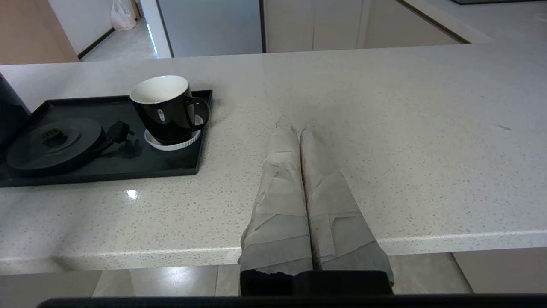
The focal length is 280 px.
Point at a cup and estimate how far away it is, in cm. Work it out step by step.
Pixel: (151, 94)
Opposite edges: (145, 126), (190, 90)
Span in pixels = sqrt((190 - 145)^2 + (126 - 90)^2) = 58 px
Physical span ≈ 9.1 cm
Distance from the camera = focal length * physical span / span in pixels = 280 * 9.1 / 58 = 43.9 cm
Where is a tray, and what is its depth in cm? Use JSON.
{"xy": [148, 163], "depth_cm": 42.5}
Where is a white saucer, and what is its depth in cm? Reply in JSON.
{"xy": [175, 146], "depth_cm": 44.3}
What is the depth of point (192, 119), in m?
0.446
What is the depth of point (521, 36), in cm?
76.4
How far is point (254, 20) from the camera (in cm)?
156.0
